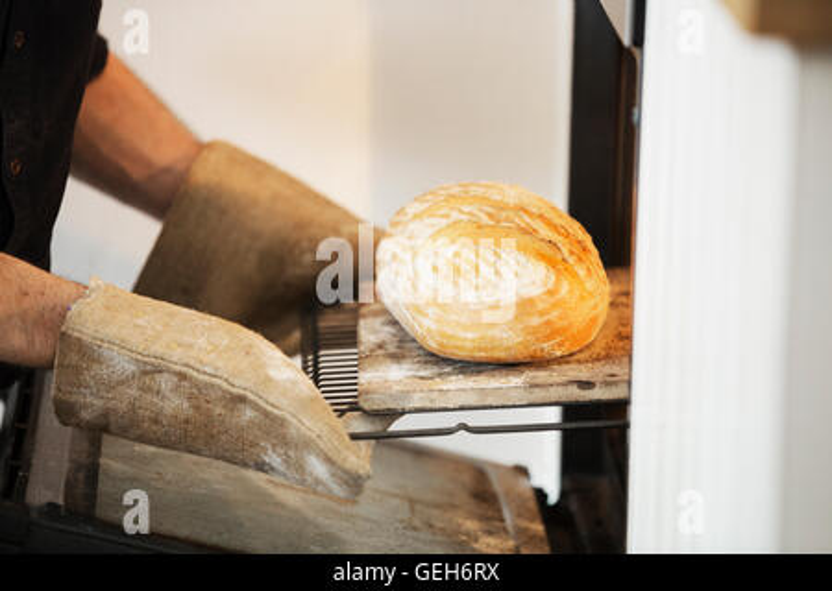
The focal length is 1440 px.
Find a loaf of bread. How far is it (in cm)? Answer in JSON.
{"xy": [492, 276], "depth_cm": 137.2}
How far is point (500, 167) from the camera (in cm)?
161.3
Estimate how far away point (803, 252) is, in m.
1.069
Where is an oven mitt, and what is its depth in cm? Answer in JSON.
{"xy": [198, 390], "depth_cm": 133.0}
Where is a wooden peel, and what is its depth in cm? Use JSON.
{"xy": [490, 383], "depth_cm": 138.1}
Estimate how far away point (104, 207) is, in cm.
152.0
